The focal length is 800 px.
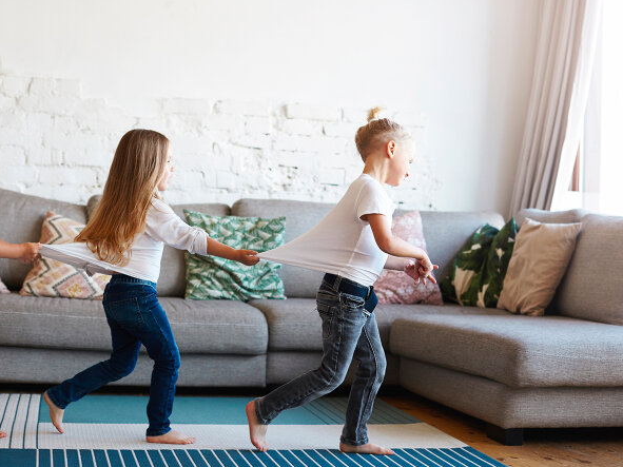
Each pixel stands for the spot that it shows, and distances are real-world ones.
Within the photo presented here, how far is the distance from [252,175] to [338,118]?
585 millimetres

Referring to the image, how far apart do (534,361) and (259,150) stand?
2213mm

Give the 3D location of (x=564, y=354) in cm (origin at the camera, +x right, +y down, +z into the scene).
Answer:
(83, 40, 264)

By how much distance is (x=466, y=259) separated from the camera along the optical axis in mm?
4038

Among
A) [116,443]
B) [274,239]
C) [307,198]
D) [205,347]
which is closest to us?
[116,443]

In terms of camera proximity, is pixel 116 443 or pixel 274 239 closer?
pixel 116 443

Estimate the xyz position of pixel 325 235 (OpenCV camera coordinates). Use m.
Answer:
(0.04, 0.01, 2.44)

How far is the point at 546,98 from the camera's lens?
4618 mm

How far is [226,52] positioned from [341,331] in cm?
240

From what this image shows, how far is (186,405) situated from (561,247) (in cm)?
173

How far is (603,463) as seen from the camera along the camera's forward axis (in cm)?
258

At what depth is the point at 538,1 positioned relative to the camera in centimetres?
480

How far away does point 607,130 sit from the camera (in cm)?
424

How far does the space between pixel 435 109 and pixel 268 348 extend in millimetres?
2020

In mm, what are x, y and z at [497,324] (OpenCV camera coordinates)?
(687, 336, 2977)

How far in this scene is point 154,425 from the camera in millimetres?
2469

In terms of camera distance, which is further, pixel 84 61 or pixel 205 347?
pixel 84 61

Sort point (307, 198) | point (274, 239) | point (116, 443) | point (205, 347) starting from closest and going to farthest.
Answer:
point (116, 443) → point (205, 347) → point (274, 239) → point (307, 198)

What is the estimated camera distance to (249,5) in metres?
4.37

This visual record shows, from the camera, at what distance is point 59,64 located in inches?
161

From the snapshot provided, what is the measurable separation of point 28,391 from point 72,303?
40 cm

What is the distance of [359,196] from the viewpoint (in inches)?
93.4

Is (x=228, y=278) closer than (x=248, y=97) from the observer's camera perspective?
Yes
